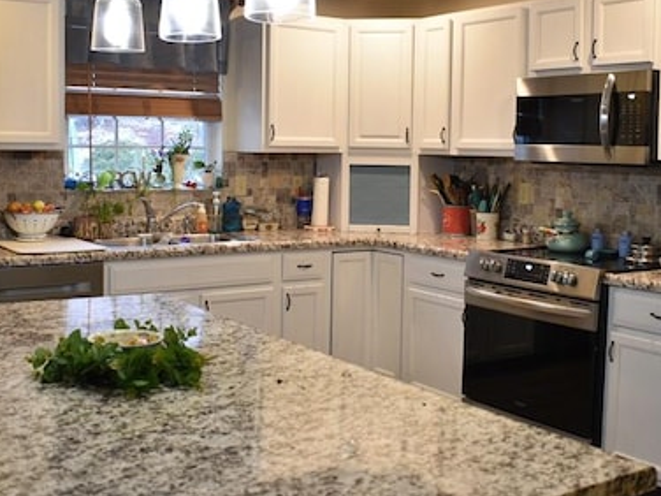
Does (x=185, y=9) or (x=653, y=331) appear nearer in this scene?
(x=185, y=9)

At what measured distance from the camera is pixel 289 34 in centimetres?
482

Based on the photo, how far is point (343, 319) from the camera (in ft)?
15.8

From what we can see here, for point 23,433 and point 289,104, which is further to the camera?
point 289,104

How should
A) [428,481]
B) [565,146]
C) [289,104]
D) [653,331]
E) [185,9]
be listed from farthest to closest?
[289,104], [565,146], [653,331], [185,9], [428,481]

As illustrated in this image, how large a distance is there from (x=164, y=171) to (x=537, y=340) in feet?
7.60

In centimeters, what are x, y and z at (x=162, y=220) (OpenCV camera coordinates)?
(-93, -15, 494)

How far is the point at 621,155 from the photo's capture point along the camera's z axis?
3.79 meters

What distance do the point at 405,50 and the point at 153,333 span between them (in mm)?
3165

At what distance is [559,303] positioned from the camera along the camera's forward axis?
12.4 feet

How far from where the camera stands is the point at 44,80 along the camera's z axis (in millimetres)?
4209

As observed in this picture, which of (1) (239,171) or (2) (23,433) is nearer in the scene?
(2) (23,433)

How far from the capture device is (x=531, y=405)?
3.93 metres

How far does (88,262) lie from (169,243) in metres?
0.69

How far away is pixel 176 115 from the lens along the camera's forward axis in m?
5.00

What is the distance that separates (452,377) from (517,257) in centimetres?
76

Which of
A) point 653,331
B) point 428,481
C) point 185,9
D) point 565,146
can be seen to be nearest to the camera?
point 428,481

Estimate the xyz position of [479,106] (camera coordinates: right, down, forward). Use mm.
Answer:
(771, -734, 4560)

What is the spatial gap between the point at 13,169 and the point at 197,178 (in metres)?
1.05

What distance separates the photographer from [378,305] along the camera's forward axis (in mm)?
4841

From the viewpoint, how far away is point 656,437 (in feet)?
11.3

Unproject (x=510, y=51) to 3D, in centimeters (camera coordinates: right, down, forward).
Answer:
(90, -98, 436)

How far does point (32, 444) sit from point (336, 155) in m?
3.76
